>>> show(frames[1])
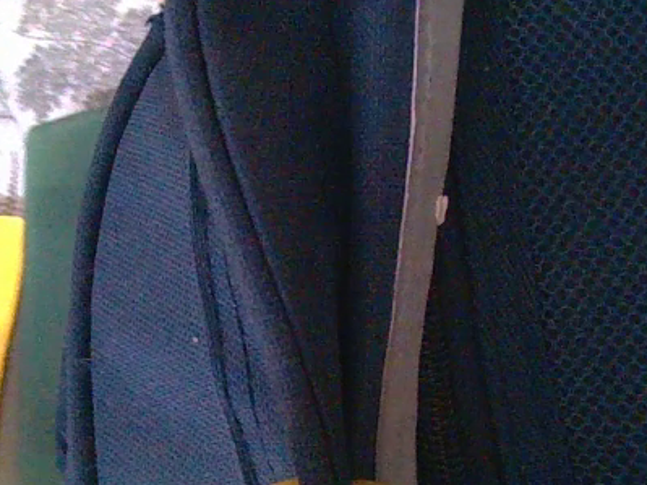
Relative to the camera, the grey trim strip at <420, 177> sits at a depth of 9.7 centimetres.
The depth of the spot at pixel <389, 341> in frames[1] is 9.5 centimetres.
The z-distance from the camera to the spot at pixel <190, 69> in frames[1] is 9.0 centimetres.
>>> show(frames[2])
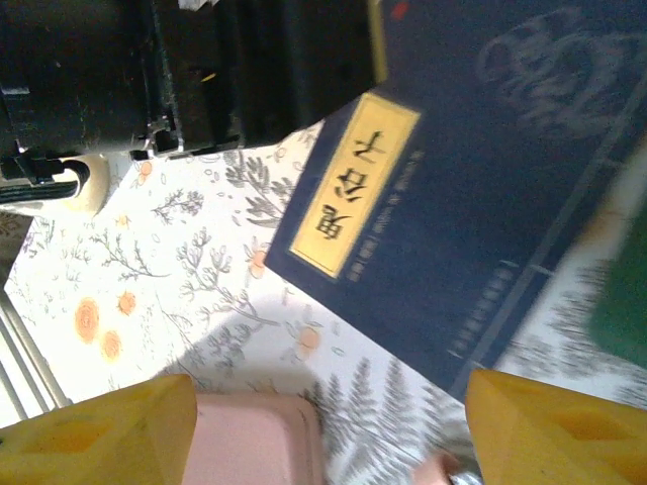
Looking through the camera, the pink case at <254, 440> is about 20.1 centimetres away.
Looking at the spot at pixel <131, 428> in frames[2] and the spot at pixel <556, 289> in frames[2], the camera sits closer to the spot at pixel <131, 428> in frames[2].
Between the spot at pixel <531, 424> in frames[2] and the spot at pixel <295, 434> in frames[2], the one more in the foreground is the spot at pixel <531, 424> in frames[2].
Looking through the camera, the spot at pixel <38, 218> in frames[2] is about 38.8 centimetres away.
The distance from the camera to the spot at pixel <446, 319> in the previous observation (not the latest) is 10.3 centimetres.
